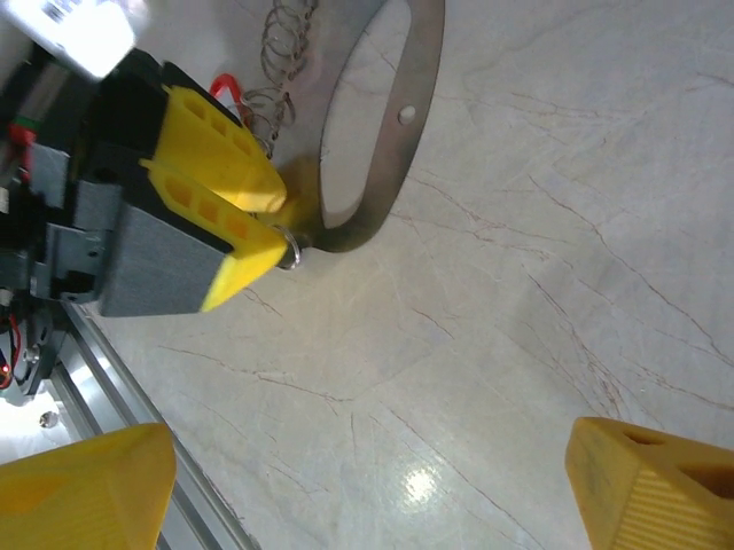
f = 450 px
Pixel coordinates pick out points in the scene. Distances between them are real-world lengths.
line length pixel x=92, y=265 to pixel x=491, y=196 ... 13.7 cm.
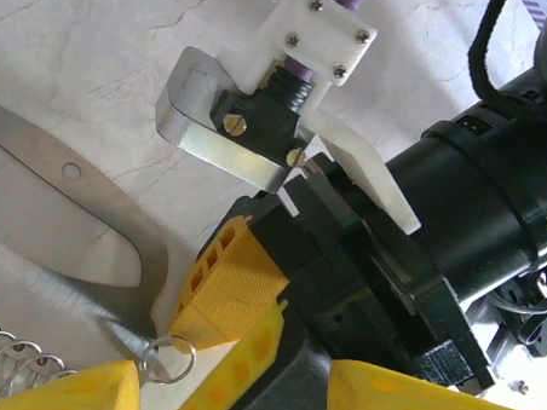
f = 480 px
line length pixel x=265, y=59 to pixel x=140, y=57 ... 13.9 cm.
